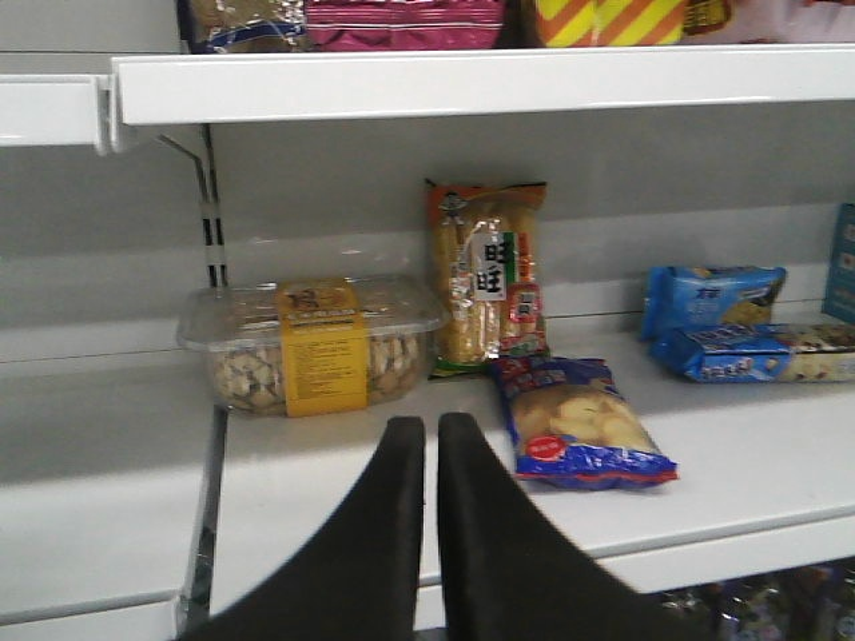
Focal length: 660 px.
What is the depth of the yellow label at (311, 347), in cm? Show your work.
Real size: about 7.2 cm
Edges: (282, 350), (366, 342)
Apparent size = sqrt((366 - 282)^2 + (350 - 342)^2) = 84 px
Depth = focal length * real size / apparent size = 660 * 7.2 / 84 = 56.6 cm
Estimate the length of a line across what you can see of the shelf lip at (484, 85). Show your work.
Real size: about 3.2 cm
Edges: (484, 51), (485, 112)
Apparent size = sqrt((485 - 484)^2 + (112 - 51)^2) = 61 px
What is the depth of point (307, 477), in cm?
51.0
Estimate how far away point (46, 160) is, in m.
0.626
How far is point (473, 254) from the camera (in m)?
0.682
